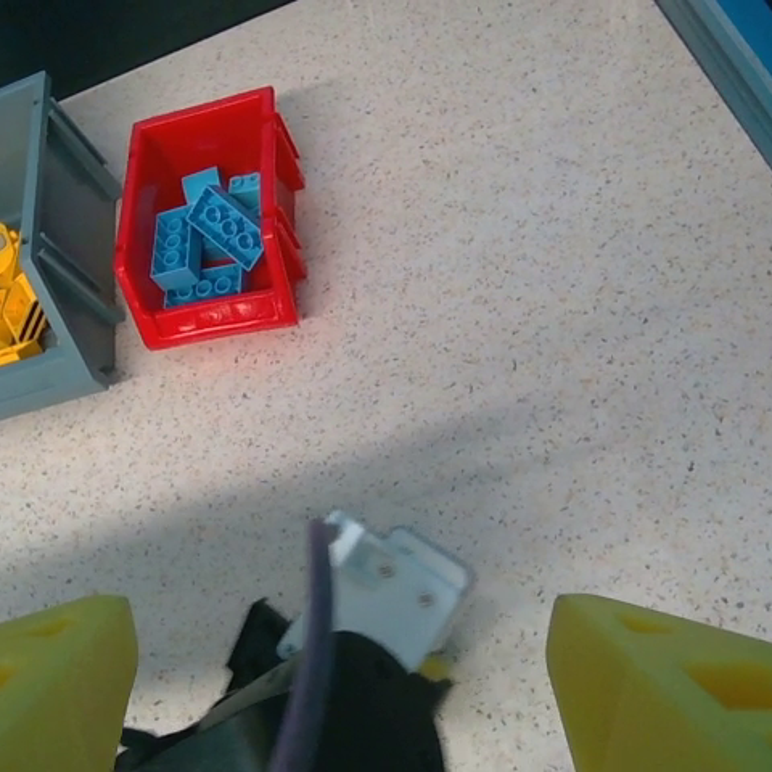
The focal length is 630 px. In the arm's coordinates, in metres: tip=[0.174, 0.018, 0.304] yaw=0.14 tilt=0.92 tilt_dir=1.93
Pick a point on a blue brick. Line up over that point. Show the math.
Blue brick: pixel (219, 216)
Going straight down, the gripper lands at: (481, 666)
Offset right in the picture ≈ -0.156 m
Offset up in the picture ≈ 0.309 m
Picture right, in the arm's axes = (cos(yaw), sin(yaw)) = (cos(0.14), sin(0.14)) = (0.990, 0.140)
Picture up, in the arm's axes = (-sin(yaw), cos(yaw)) = (-0.140, 0.990)
Move = offset right * picture right + offset up * picture up = -0.156 * (0.990, 0.140) + 0.309 * (-0.140, 0.990) = (-0.198, 0.284) m
New position = tip + move = (0.174, 0.018) + (-0.198, 0.284) = (-0.024, 0.302) m
Distance to move = sqrt((-0.198)^2 + 0.284^2) = 0.346 m
Already lined up (within 0.02 m)? 0.346 >= 0.02, so no
